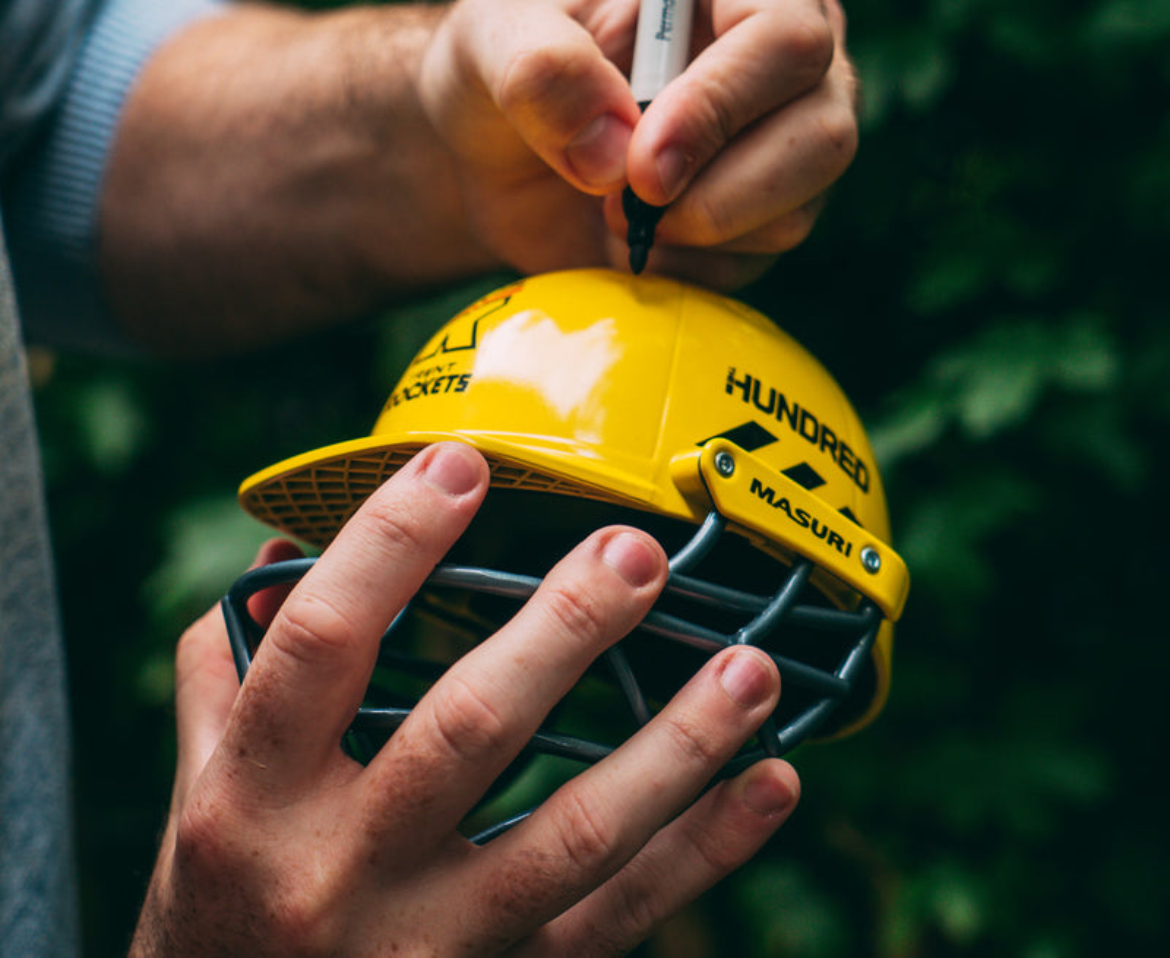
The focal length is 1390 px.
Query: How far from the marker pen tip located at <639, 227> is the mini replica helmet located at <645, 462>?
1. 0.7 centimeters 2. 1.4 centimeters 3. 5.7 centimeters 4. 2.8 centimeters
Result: 3
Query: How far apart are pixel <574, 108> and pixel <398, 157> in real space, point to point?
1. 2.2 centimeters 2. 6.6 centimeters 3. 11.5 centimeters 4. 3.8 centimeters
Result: 3
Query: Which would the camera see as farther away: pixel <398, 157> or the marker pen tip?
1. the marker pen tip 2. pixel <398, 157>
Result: 2
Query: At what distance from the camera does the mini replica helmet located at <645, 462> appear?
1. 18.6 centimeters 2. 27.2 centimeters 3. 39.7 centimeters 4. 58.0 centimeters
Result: 2
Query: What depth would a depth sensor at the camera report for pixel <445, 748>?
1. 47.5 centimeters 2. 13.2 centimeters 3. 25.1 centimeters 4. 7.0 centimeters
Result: 3
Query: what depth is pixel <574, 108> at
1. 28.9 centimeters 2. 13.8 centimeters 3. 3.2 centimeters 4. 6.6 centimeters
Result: 1
